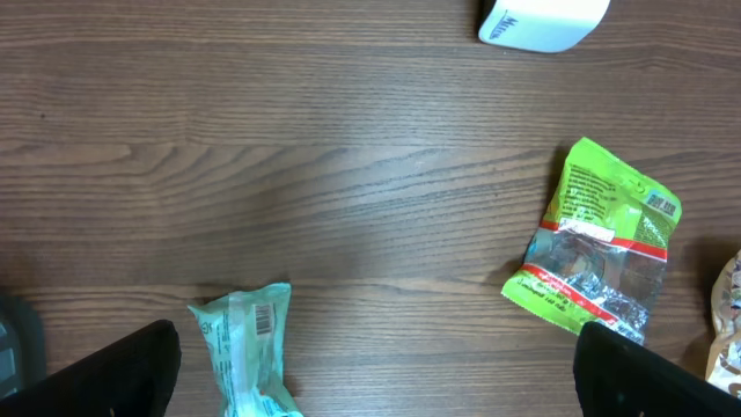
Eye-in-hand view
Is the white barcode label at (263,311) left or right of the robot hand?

Left, no doubt.

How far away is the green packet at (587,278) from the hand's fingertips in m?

It's 0.299 metres.

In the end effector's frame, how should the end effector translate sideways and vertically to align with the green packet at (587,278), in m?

Go 0.188 metres right and 0.125 metres down.

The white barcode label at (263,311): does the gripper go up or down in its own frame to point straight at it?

Shift down.

